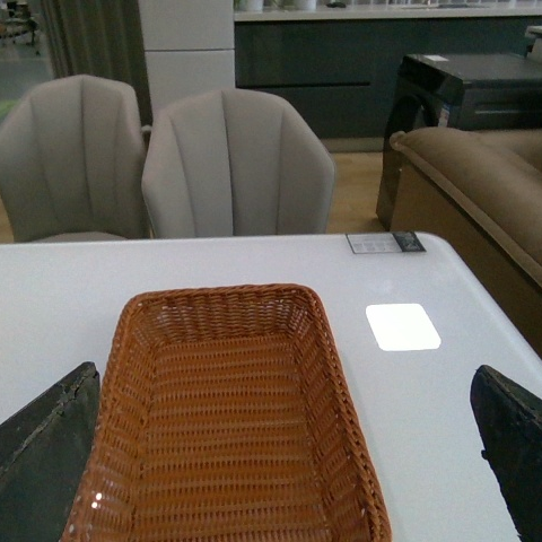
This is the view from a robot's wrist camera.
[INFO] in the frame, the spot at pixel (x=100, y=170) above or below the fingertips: above
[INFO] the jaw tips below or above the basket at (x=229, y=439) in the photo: above
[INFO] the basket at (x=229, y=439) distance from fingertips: 0.380 metres
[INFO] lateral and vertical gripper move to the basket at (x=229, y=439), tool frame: left by 0.028 metres / down by 0.299 metres
